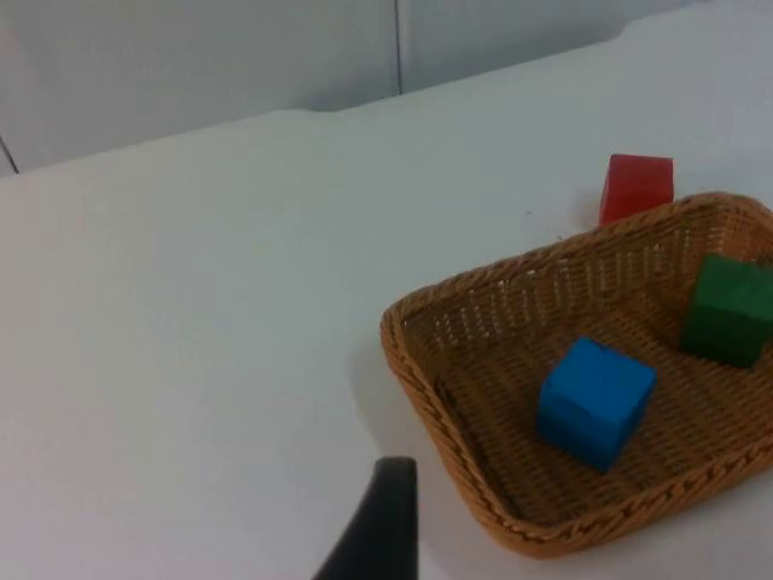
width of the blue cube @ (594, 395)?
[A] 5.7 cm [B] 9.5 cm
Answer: A
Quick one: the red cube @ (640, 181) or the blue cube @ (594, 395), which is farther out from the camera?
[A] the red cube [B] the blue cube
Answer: A
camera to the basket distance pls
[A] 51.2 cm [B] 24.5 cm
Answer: A
